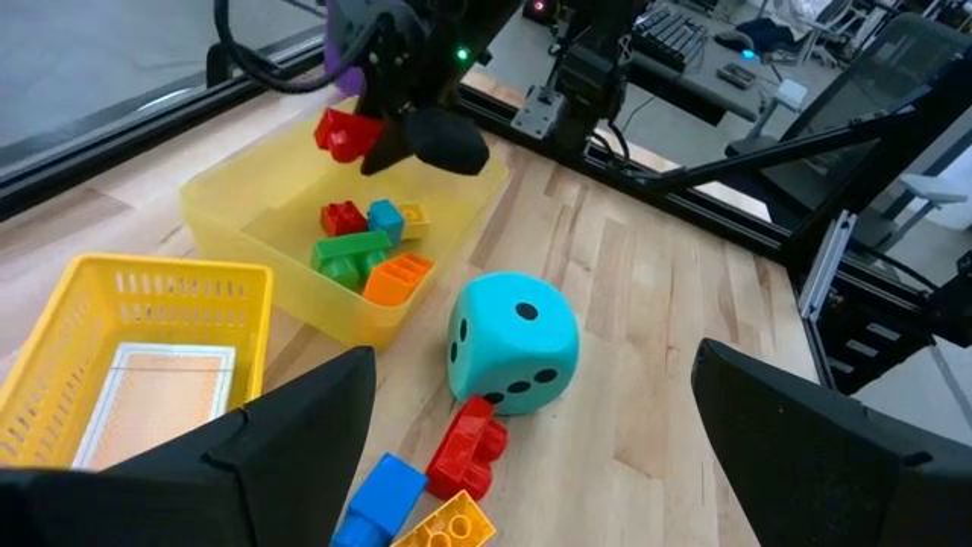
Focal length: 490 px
* **required jaw opening for the teal die located at [511, 344]:** 9.9 cm
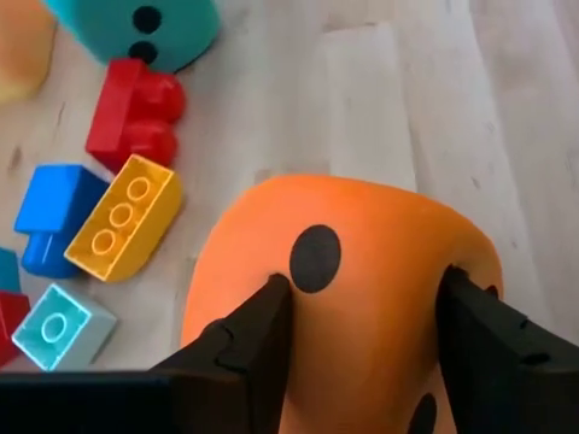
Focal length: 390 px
* **required jaw opening for the yellow brick located at [110, 248]:** 3.4 cm
